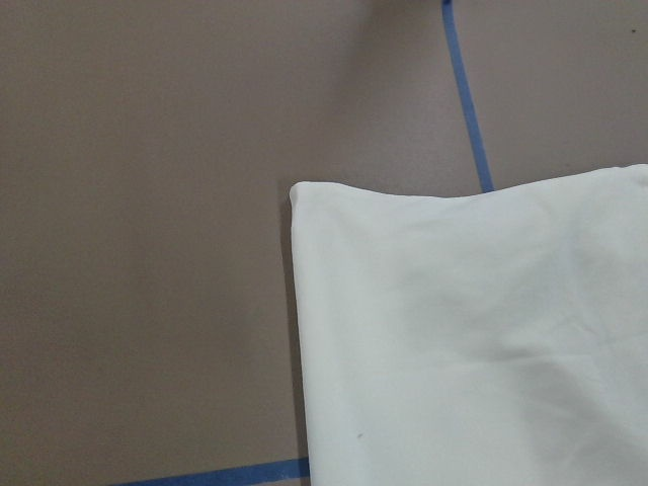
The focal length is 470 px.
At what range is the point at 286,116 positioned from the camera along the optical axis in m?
0.336

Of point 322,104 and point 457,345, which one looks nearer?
point 457,345

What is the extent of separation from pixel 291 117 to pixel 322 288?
5.00 inches

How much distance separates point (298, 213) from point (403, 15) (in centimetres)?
20.2

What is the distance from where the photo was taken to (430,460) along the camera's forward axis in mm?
273

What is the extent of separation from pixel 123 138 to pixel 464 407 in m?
0.276

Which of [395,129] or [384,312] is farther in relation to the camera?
[395,129]

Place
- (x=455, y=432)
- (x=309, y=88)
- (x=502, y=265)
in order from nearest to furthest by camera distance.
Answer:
(x=455, y=432) < (x=502, y=265) < (x=309, y=88)

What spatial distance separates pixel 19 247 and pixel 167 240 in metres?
0.084

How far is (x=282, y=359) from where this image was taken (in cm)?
28.0

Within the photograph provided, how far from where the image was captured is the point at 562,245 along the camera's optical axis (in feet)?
1.114

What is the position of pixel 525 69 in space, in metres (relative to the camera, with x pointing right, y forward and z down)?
(0.168, 0.391, -0.147)

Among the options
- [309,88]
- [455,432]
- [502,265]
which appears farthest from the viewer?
[309,88]

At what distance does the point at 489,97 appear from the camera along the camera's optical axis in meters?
0.374

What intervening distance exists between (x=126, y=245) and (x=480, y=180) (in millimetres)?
248

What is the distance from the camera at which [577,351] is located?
1.017ft

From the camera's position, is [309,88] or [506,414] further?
[309,88]

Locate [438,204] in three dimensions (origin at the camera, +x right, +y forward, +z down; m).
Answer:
(0.081, 0.333, -0.030)

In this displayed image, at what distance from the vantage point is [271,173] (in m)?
0.320

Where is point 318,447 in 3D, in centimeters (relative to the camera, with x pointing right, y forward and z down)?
(-0.3, 26.2, 11.2)

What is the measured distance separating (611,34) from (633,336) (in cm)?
27.7

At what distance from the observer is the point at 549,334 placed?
0.311 metres

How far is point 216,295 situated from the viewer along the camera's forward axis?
0.939 feet
